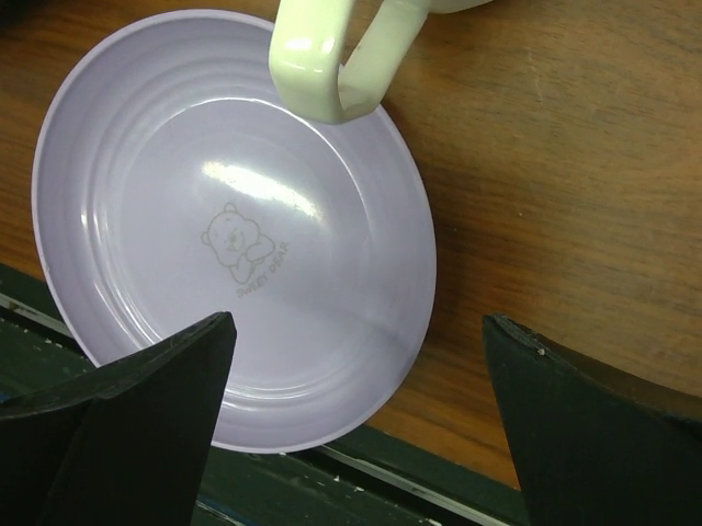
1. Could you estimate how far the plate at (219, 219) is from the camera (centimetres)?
21.0 cm
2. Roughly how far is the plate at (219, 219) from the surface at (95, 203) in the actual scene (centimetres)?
6.9 cm
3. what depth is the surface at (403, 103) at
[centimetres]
17.7 cm
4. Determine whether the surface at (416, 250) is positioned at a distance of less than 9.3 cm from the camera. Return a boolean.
false
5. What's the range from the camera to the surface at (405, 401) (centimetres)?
21.4 cm
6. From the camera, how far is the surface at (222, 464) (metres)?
0.254 m
